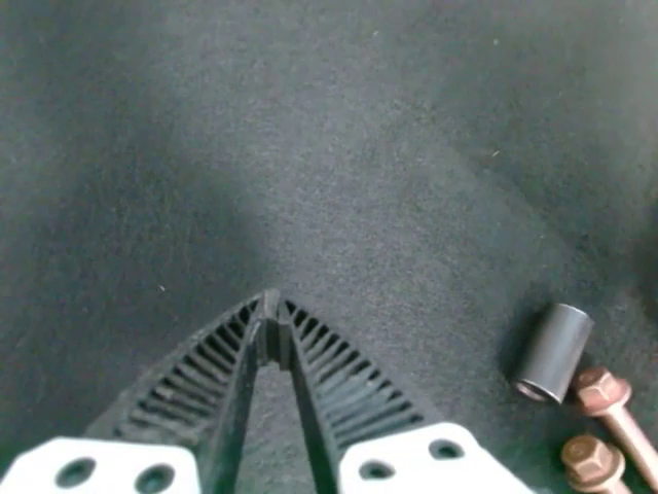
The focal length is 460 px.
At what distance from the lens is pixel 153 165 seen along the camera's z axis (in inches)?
6.78

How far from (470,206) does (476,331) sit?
0.166 ft

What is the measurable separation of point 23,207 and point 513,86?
205 mm

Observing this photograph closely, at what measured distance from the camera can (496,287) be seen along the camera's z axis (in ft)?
0.58

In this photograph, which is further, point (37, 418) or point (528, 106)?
point (528, 106)

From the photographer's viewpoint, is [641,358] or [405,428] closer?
[405,428]

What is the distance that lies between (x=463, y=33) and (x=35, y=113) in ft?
0.60

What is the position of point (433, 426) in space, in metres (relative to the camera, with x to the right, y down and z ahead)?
(0.019, 0.033, 0.083)

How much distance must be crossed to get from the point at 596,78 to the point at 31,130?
9.64 inches

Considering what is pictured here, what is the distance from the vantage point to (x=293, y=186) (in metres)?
0.18

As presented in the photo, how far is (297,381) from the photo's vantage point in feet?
0.35

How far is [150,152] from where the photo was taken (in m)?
0.17

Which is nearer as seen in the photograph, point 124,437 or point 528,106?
point 124,437

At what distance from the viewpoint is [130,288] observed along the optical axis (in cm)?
15.6

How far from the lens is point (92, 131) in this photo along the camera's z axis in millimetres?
173

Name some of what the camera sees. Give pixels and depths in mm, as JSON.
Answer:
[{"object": "loose sleeve", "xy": [554, 353], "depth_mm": 164}]

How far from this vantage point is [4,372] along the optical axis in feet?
0.46

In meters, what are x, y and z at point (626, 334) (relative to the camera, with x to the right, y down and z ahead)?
(0.115, 0.035, 0.179)
